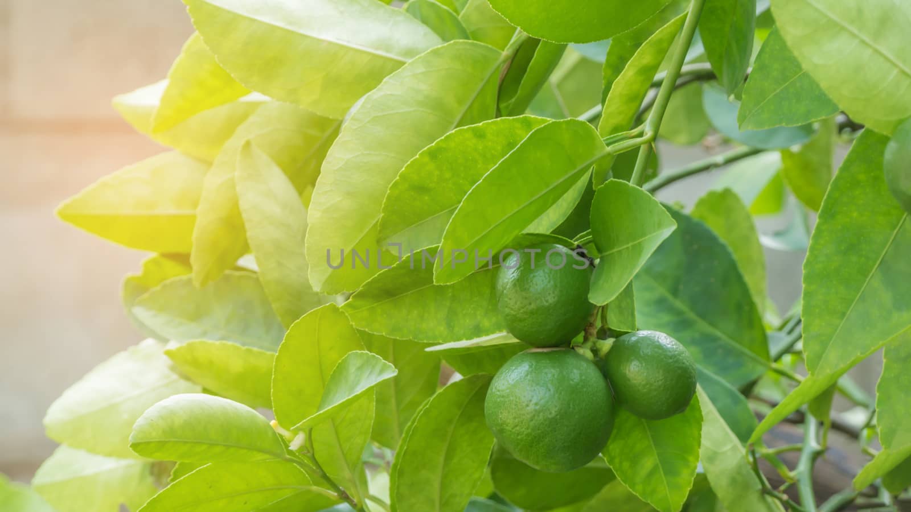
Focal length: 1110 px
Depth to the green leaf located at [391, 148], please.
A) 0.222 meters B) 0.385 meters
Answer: B
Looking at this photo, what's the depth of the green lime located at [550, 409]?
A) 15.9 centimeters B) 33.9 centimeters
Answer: B
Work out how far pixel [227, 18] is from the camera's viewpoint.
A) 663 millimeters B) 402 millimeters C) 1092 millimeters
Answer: B
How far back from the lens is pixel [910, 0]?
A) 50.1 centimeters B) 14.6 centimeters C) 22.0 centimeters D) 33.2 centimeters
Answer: D
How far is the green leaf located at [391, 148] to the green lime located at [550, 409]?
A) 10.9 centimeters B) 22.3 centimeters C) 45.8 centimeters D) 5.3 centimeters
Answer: A
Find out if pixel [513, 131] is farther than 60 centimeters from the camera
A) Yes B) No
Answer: B
